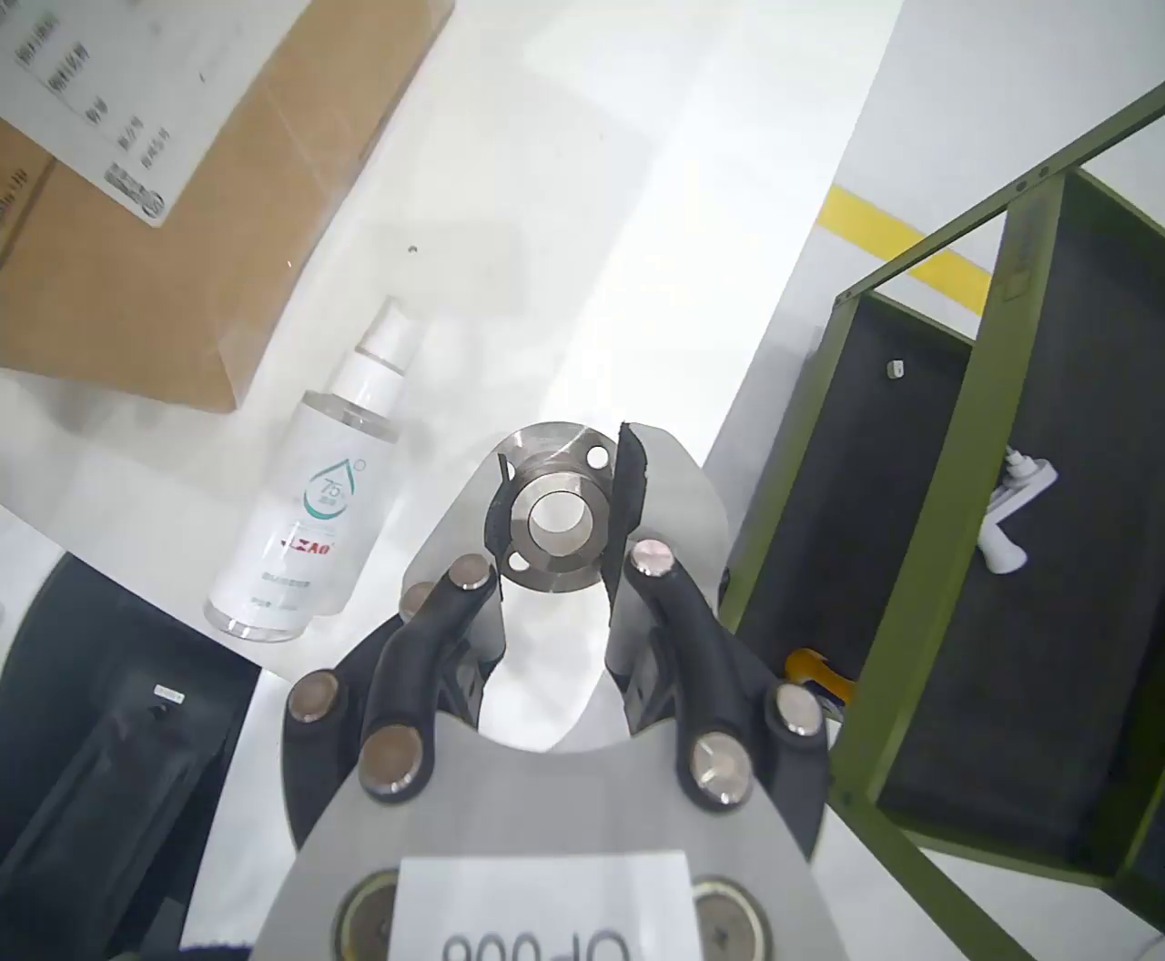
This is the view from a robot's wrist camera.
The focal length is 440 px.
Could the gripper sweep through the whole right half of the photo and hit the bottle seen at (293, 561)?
no

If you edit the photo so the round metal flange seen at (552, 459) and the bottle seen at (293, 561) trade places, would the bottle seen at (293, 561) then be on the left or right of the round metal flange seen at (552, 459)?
right

